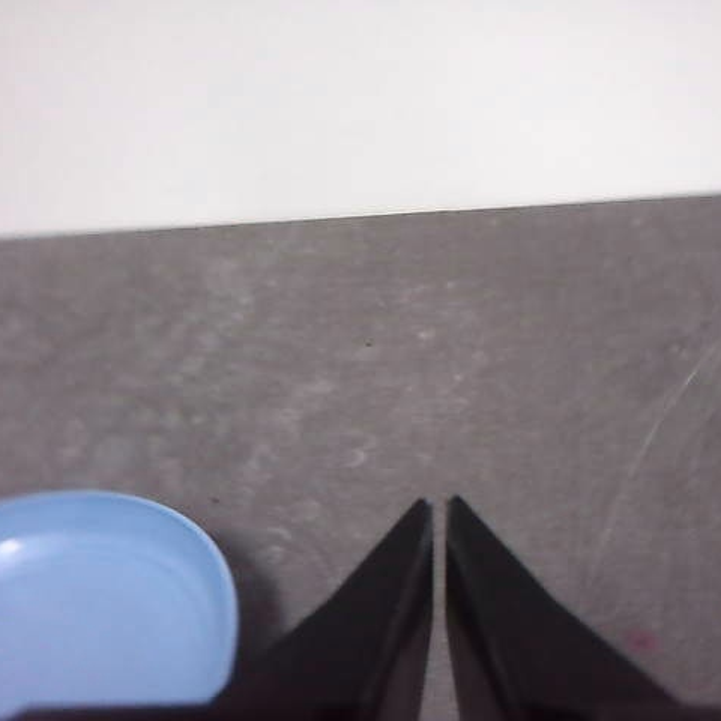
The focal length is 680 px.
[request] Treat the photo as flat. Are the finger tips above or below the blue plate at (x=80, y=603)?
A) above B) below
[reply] A) above
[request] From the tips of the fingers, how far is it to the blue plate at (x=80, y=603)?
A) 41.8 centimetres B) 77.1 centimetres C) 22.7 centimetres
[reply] C) 22.7 centimetres
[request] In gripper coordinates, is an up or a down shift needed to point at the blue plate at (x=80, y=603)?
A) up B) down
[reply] B) down
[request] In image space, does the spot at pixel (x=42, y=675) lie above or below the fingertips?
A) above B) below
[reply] B) below
